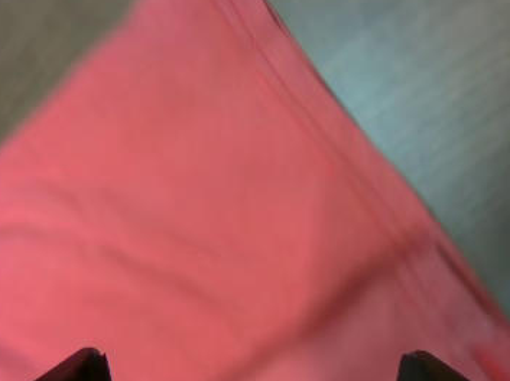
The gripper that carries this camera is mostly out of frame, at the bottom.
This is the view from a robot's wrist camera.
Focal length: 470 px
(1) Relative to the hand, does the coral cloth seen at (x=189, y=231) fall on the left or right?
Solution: Left!
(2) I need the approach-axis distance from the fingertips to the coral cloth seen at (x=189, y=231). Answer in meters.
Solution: Around 0.130 meters forward.
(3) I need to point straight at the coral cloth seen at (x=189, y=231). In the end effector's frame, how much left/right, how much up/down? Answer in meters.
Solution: It's 0.031 meters left and 0.036 meters down in the gripper's frame.
